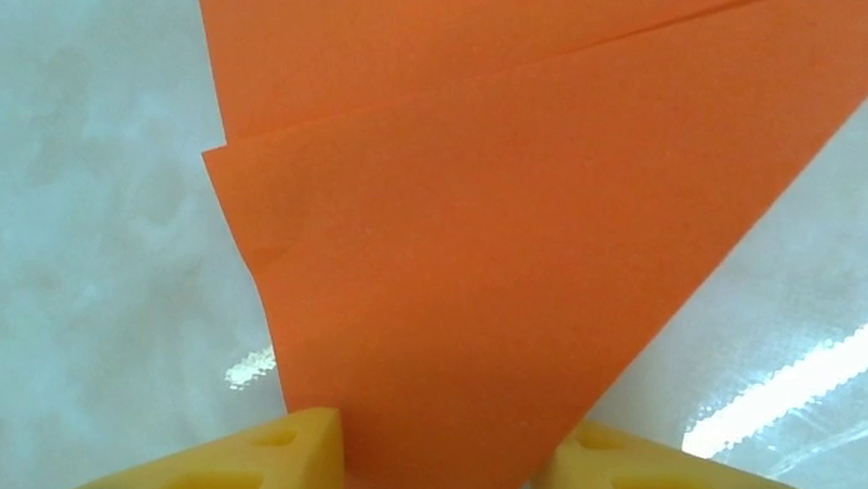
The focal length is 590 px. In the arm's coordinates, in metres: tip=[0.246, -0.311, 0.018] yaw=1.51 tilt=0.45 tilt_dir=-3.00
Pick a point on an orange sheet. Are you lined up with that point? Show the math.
Orange sheet: at (467, 249)
Where the gripper would land: (438, 438)
Error right in the picture ≈ 0.004 m
Error up in the picture ≈ 0.030 m
Picture right, in the arm's axes = (cos(yaw), sin(yaw)) = (cos(1.51), sin(1.51)) = (0.061, 0.998)
Picture up, in the arm's axes = (-sin(yaw), cos(yaw)) = (-0.998, 0.061)
Move = error right · picture right + error up · picture up = 0.004 · (0.061, 0.998) + 0.030 · (-0.998, 0.061) = (-0.030, 0.006) m
New position = tip + move = (0.246, -0.311) + (-0.030, 0.006) = (0.216, -0.305) m
Length of the move = √((-0.030)² + 0.006²) = 0.031 m
Lined up (within 0.02 m)? 0.031 ≥ 0.02, so no
